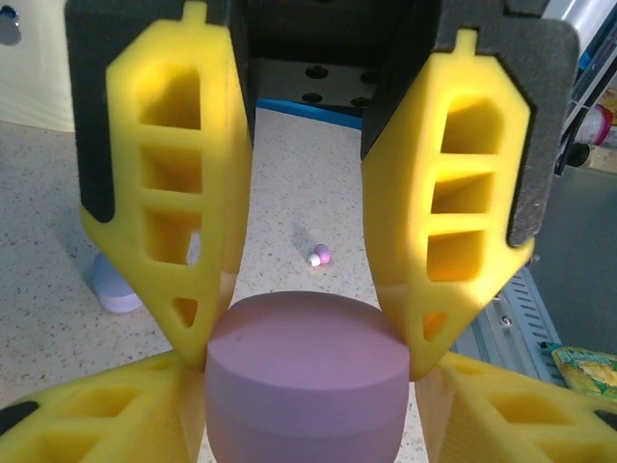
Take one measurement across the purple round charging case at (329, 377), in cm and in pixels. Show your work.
True size ≈ 3.7 cm
Endpoints: (205, 377), (409, 377)
Size in pixels = 409 − 205 = 204 px
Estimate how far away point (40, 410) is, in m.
0.062
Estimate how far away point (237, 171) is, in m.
0.072
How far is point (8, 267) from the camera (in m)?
0.305
